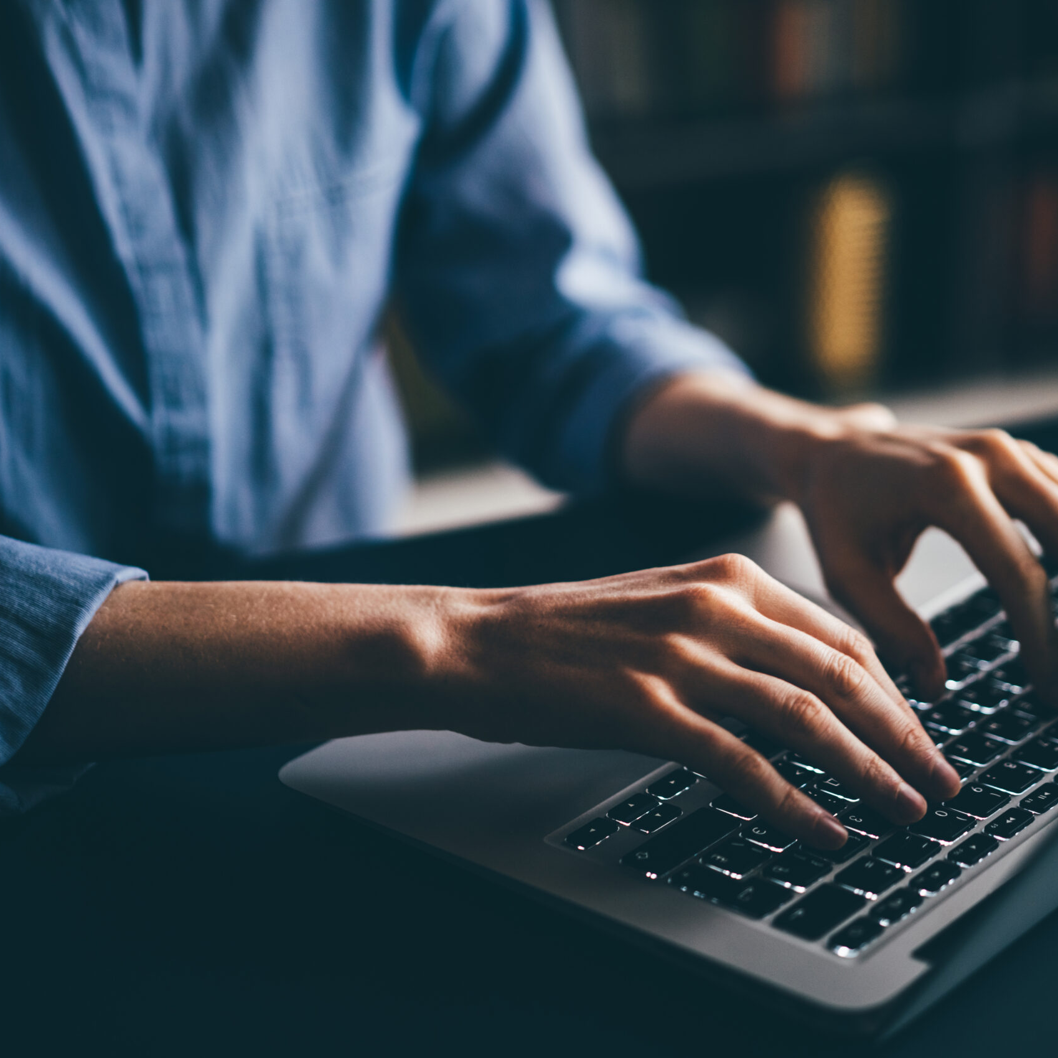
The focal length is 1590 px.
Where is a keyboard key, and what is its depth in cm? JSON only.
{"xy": [679, 842], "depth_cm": 50.3}
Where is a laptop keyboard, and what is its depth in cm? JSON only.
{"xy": [945, 839], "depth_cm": 49.5}
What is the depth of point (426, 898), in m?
0.503
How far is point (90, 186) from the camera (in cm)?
69.9
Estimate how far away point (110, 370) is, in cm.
72.9
